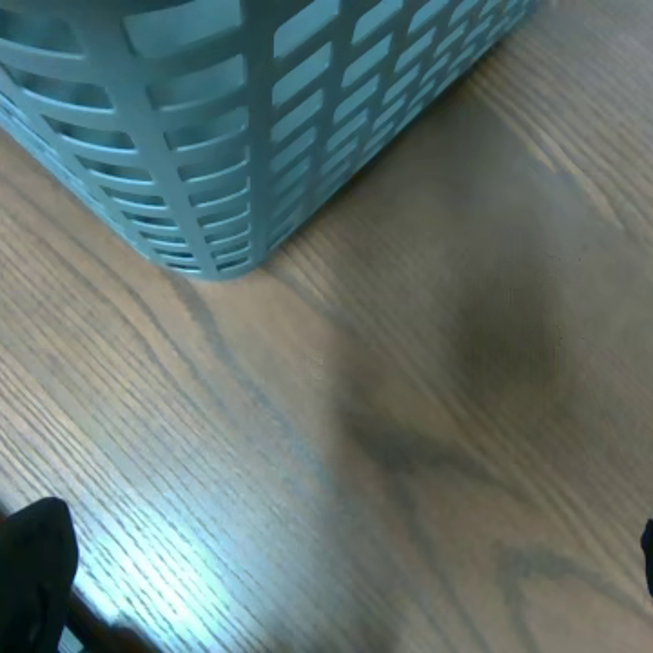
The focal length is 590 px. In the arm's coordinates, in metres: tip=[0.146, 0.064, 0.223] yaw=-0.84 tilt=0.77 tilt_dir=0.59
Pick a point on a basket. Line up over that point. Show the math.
Basket: at (200, 109)
Spot straight below the gripper: (294, 520)
Gap right in the image ≈ -0.038 m
Gap up in the image ≈ 0.113 m
Image right, in the arm's axes = (cos(yaw), sin(yaw)) = (cos(-0.84), sin(-0.84)) = (0.667, -0.745)
Image up, in the arm's axes = (-sin(yaw), cos(yaw)) = (0.745, 0.667)
Move = gap right * image right + gap up * image up = -0.038 * (0.667, -0.745) + 0.113 * (0.745, 0.667) = (0.059, 0.104) m
Goal = tip + move = (0.146, 0.064) + (0.059, 0.104) = (0.205, 0.168) m
Length of the move = sqrt(0.059^2 + 0.104^2) = 0.120 m
Already lined up (within 0.02 m)? 0.120 >= 0.02, so no
